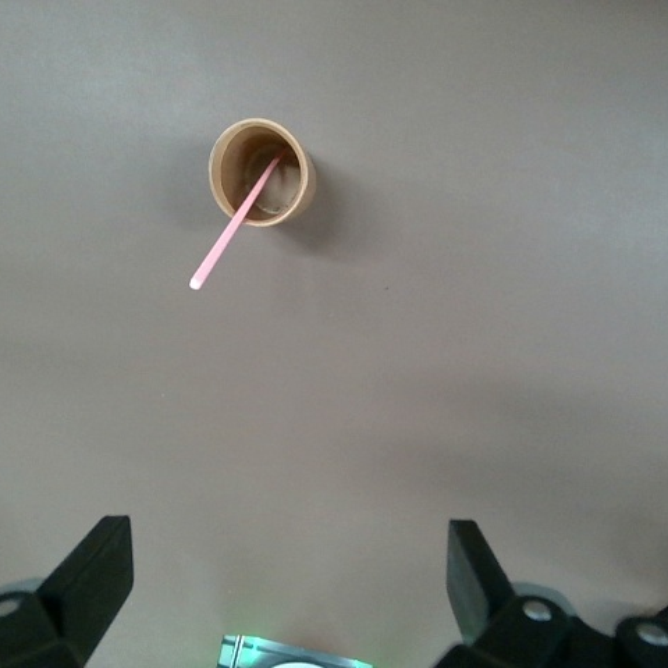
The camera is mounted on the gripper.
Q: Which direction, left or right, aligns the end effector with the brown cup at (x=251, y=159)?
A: left
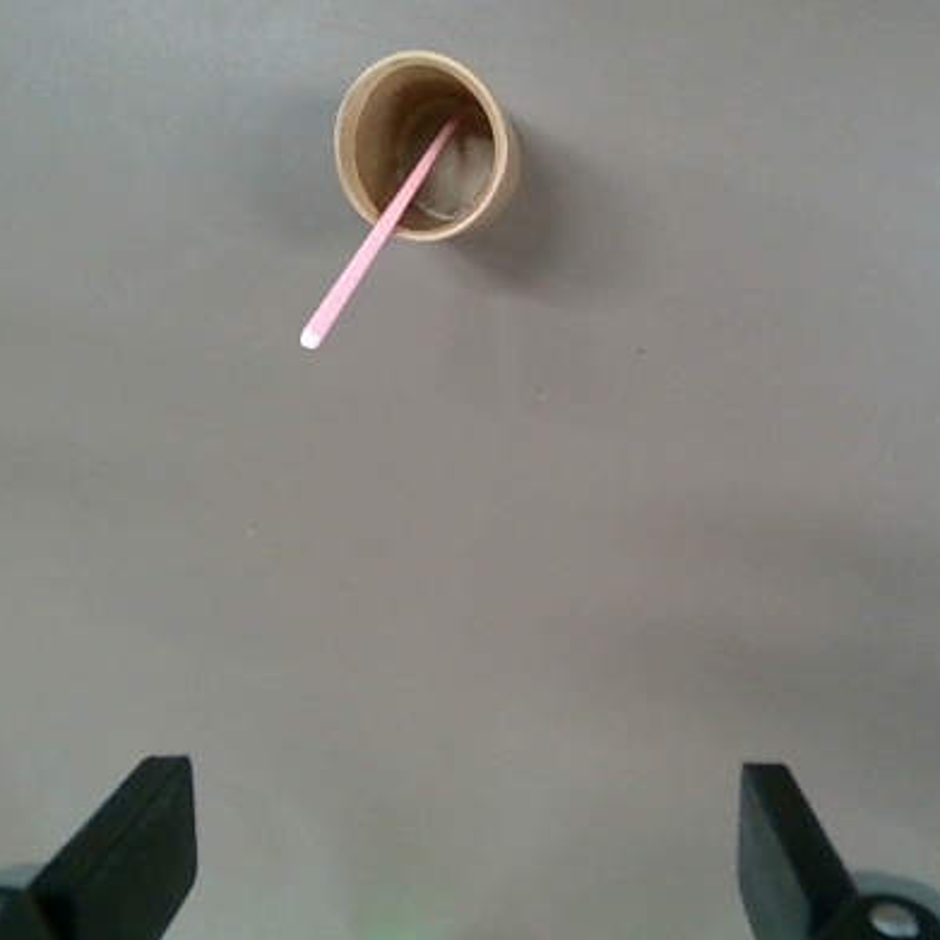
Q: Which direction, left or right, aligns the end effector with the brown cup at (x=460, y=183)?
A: left
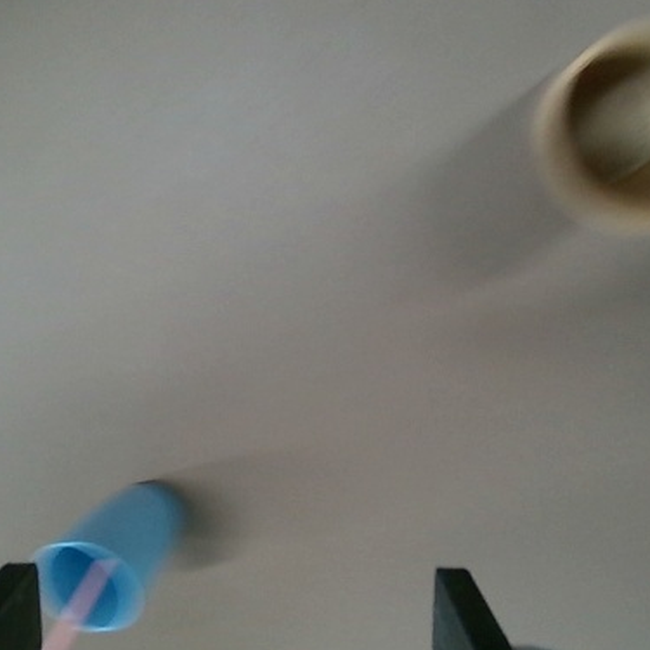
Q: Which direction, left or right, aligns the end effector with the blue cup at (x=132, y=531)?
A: left
